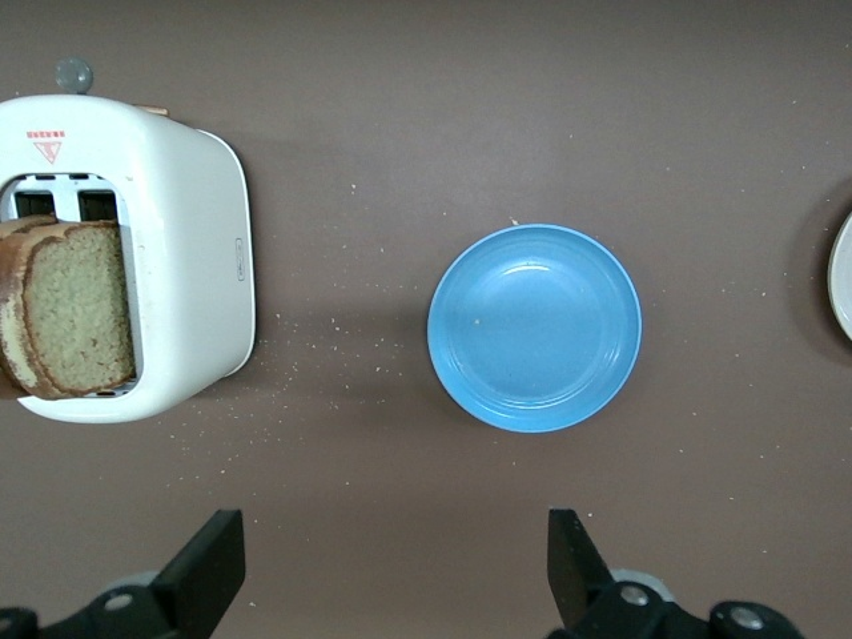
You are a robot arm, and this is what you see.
After applying np.flipud to the image, which would appear lower, the bread slice at (67, 342) or the toaster at (84, 159)?
Answer: the toaster
If I poke the bread slice at (67, 342) on its right side, will it slide toward the centre of the photo?
Answer: no
